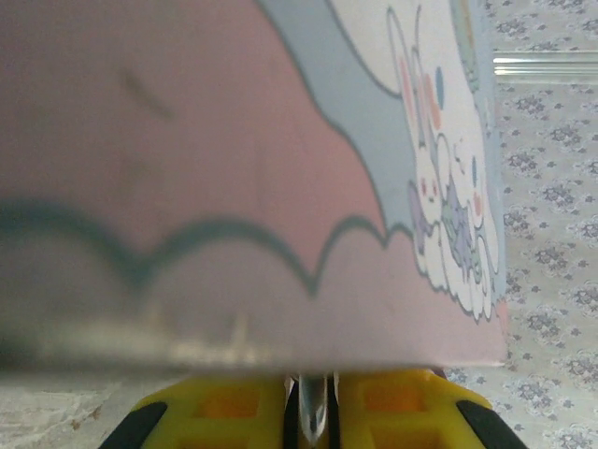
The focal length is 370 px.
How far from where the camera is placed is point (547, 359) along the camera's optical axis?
607mm

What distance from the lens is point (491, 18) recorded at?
2.078 feet

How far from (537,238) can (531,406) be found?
28.5 cm

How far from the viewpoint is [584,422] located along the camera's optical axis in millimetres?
575

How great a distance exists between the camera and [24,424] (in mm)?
106

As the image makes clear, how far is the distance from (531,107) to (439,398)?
803 mm

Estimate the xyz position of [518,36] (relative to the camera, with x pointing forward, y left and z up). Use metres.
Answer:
(0.661, -0.391, 0.343)

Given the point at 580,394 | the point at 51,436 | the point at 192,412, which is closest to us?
the point at 192,412

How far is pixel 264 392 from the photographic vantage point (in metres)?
0.069

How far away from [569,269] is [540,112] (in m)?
0.299

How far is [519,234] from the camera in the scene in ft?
2.170

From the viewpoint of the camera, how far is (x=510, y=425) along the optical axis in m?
0.604

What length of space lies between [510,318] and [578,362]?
11.6 centimetres

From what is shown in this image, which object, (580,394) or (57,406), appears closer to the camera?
(57,406)

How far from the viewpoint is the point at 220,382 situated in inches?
2.74

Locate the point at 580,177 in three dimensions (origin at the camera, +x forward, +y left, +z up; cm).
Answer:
(65.0, -49.7, 8.6)

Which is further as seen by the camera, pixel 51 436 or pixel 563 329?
pixel 563 329
